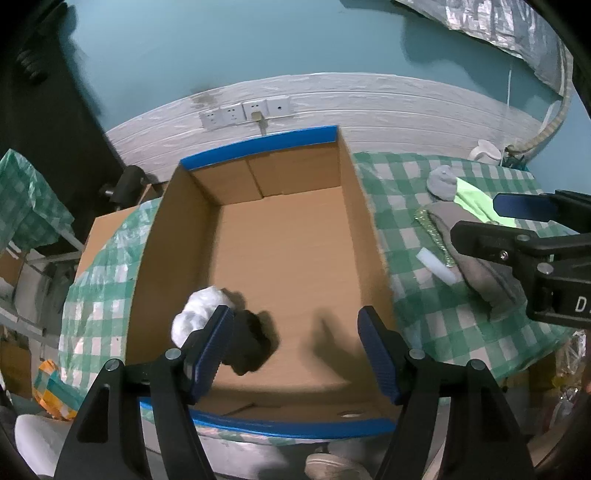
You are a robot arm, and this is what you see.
closer to viewer the point at (266, 249) vs the point at (194, 350): the point at (194, 350)
the point at (413, 131) camera distance: 728 millimeters
camera-to-point at (263, 65) distance: 541 millimeters
the point at (164, 359) range from camera: 67 millimeters
camera-nearest of the point at (242, 163) and the point at (405, 90): the point at (242, 163)
